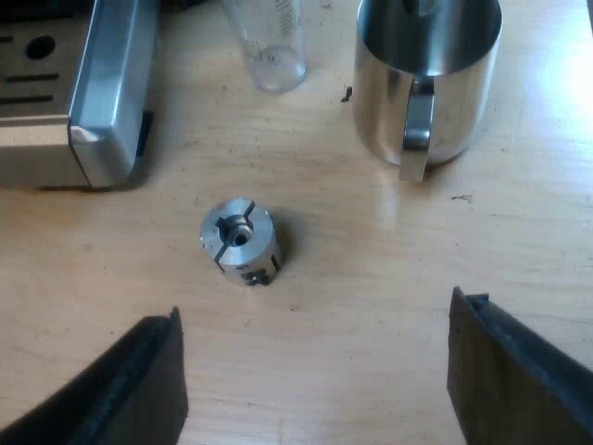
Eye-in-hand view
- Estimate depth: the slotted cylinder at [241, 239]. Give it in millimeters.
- Approximately 321 millimetres
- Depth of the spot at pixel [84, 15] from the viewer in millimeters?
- Approximately 356 millimetres
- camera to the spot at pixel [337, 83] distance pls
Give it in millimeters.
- Approximately 389 millimetres
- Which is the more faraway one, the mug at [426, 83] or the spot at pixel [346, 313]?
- The spot at pixel [346, 313]
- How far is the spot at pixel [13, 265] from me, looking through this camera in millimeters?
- Approximately 359 millimetres
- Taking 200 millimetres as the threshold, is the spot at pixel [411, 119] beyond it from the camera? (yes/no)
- Yes
